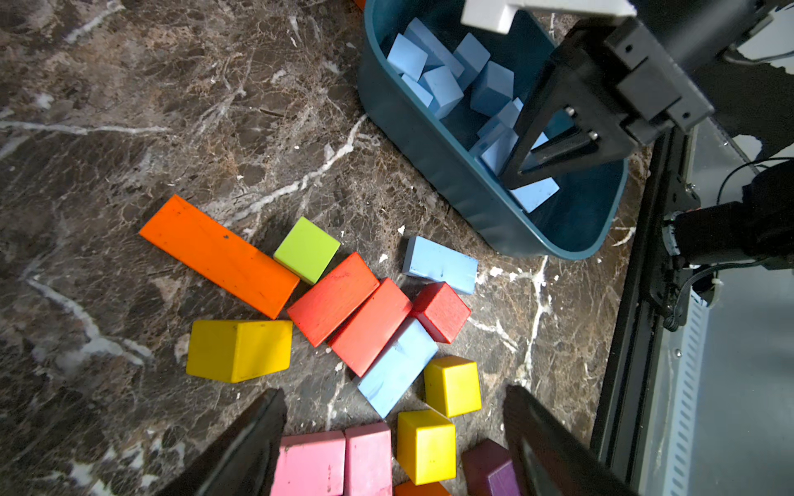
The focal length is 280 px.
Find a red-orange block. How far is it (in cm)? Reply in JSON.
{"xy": [180, 230], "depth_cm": 16.3}
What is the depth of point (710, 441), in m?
0.317
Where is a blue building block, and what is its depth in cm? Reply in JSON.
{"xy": [406, 355], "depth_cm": 19.7}
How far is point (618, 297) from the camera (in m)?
0.314
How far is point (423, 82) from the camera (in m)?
0.234
